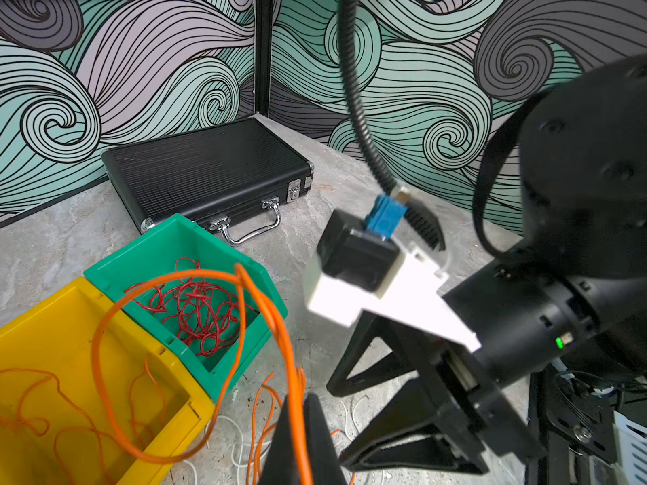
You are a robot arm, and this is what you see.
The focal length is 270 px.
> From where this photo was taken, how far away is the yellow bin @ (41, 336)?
231 mm.
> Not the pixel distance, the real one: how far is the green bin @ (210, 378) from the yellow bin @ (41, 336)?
166 mm.
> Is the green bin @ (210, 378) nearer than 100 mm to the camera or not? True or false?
False.
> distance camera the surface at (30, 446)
203 mm.
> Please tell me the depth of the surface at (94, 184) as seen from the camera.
480 mm.
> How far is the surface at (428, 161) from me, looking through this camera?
663 mm.
